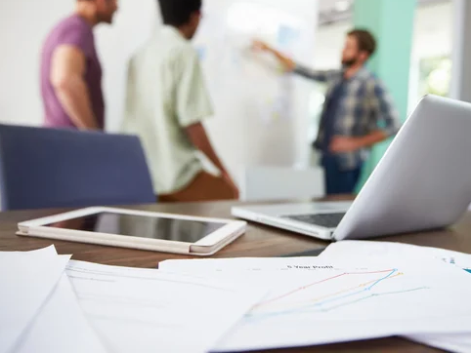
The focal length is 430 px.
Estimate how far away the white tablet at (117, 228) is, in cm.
60.5
